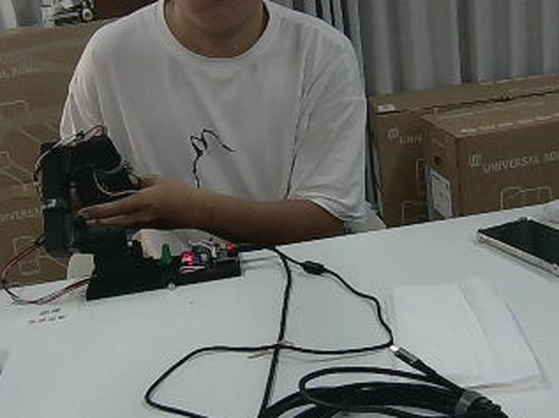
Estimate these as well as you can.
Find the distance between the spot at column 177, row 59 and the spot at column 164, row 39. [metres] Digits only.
0.04
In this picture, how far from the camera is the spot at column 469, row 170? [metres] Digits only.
2.60
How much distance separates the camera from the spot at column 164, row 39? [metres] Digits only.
1.33
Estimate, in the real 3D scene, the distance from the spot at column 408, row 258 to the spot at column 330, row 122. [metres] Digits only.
0.43
